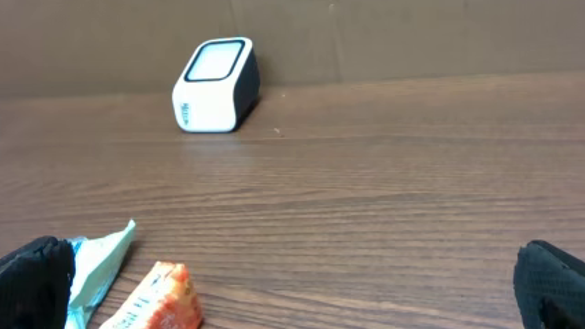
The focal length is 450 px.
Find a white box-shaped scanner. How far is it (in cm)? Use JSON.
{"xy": [215, 83], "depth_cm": 56.3}
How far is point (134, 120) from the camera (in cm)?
66.6
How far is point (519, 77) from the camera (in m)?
0.563
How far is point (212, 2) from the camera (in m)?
0.665
